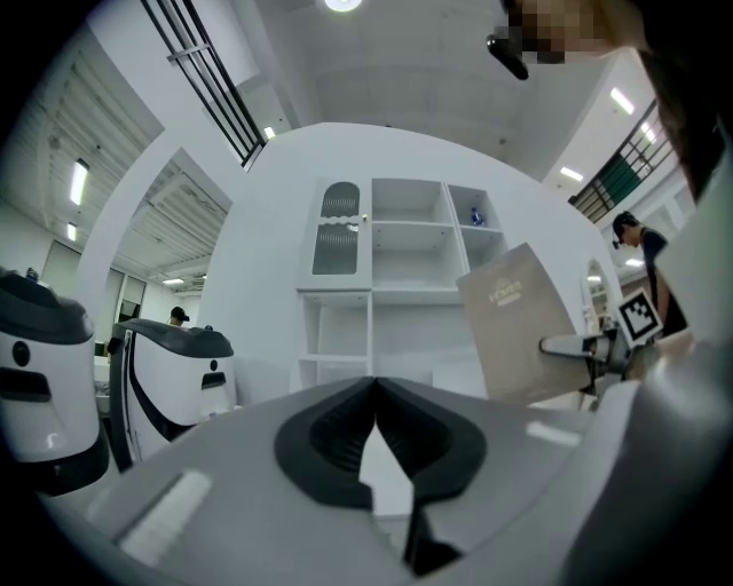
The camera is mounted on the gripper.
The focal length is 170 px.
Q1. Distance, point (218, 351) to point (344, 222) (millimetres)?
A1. 865 mm

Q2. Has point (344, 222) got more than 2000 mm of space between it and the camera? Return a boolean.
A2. False

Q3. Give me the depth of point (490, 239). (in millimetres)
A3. 828 mm

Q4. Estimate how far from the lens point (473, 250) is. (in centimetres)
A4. 93.9 cm

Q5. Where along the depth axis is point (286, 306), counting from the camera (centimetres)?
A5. 101.8 cm

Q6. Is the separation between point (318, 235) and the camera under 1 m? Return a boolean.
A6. True

